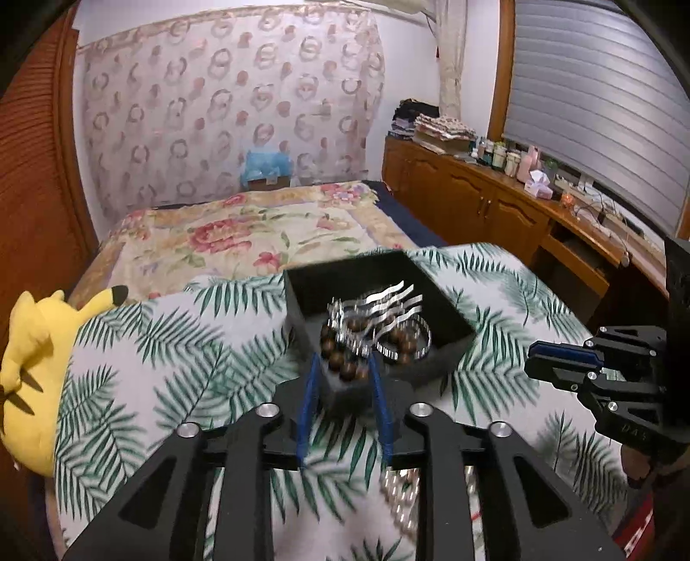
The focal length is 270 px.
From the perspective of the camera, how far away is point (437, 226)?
1696 mm

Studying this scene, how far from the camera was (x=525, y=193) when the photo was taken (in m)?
1.027

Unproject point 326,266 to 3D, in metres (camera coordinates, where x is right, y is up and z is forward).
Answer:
(-0.018, 0.026, 0.250)

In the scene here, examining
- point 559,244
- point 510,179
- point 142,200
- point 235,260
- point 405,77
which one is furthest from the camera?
point 405,77

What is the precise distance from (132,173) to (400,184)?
2.107 meters

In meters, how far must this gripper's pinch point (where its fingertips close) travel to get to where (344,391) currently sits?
0.035

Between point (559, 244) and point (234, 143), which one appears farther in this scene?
point (234, 143)

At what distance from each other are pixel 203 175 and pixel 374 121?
141.1 cm

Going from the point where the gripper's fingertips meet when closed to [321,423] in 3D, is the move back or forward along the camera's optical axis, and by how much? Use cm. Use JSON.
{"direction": "forward", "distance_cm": 6.0}

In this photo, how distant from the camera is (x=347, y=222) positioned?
109.6 cm

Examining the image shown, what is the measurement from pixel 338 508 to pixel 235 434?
135 mm

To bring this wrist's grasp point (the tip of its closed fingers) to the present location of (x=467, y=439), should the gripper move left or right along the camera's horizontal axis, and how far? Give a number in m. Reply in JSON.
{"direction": "right", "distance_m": 0.038}

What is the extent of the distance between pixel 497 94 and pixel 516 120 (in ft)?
0.757

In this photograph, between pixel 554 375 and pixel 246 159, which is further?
pixel 246 159

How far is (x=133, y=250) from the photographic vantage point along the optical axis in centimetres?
80.3

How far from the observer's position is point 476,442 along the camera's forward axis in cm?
6.4

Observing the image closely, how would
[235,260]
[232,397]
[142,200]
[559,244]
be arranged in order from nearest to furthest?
[232,397] < [235,260] < [559,244] < [142,200]

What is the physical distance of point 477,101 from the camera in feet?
4.612

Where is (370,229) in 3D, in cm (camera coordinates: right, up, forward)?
(10.3, 26.2, 105.4)

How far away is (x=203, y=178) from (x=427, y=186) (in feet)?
5.331

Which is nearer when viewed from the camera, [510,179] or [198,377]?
[198,377]

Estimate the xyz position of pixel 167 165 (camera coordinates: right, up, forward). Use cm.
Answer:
(-128.3, 92.7, 143.3)

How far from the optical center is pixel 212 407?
18.7 cm

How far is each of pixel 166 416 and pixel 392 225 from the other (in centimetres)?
107.1

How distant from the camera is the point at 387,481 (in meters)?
0.157

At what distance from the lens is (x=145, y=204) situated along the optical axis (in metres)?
1.523

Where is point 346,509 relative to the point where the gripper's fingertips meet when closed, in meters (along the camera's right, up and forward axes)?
(0.001, -0.114, 0.009)
